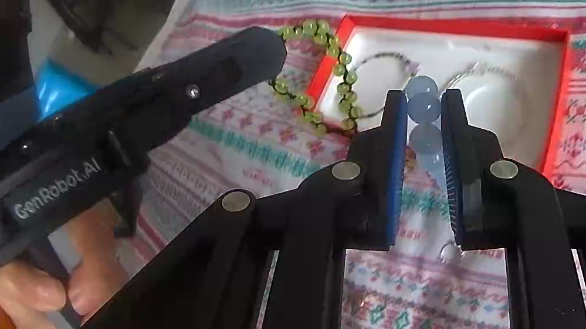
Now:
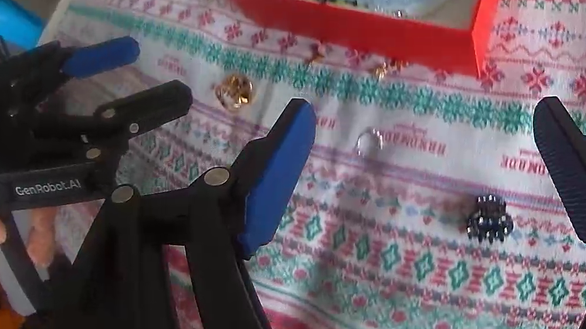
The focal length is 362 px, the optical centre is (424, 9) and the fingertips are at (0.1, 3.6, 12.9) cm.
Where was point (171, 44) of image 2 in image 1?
[255, 157]
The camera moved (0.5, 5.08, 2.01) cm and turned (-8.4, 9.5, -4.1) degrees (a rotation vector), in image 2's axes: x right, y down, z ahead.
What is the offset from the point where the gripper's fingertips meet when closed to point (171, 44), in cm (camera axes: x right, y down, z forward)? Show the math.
Match in image 1: (255, 157)
Lens distortion: too large to triangulate
Depth: about 24.6 cm
Right of the camera: about -21.0 cm
Down from the camera: about 2.9 cm
Offset = (right, down, depth) - fingertips = (-21.0, 2.9, 24.6) - (0.1, 3.6, 12.9) = (-21.1, -0.7, 11.7) cm
Would closing now pinch that exact spot? no
